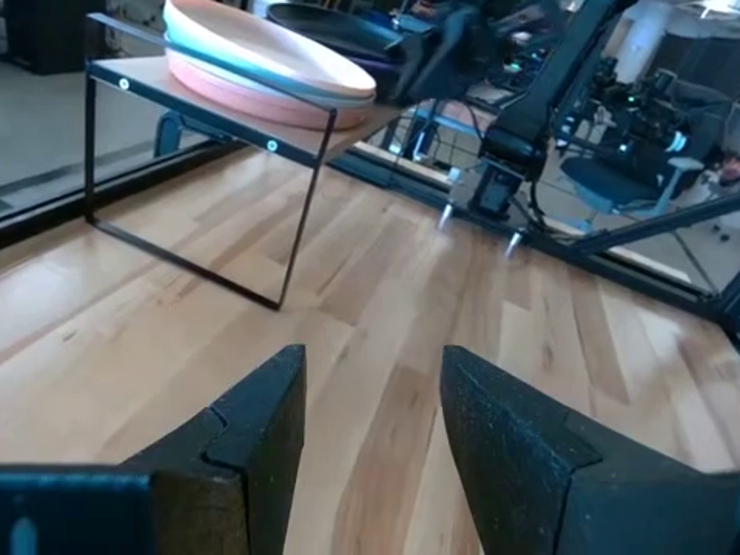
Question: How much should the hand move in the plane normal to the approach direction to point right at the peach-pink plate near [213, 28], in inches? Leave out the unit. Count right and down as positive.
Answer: [-3.7, -4.0]

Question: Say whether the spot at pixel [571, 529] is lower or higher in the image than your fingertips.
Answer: lower

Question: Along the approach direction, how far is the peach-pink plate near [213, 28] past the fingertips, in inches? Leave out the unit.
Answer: 11.1

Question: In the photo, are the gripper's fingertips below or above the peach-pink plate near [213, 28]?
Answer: below

